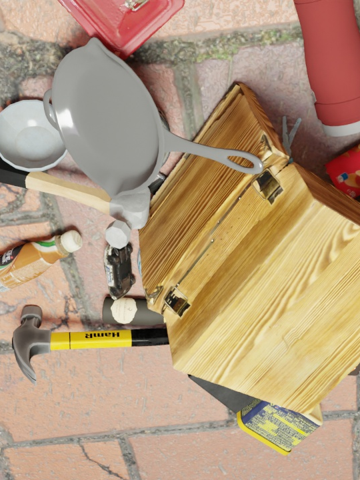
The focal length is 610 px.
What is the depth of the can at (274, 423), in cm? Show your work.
Edge pixels: (236, 415), (322, 423)
Physical size ≈ 16.7 cm
Size in the image = sqrt((322 - 236)^2 + (423 - 415)^2) = 86 px
Depth = focal length * physical size / size in the image = 610 * 16.7 / 86 = 118.5 cm
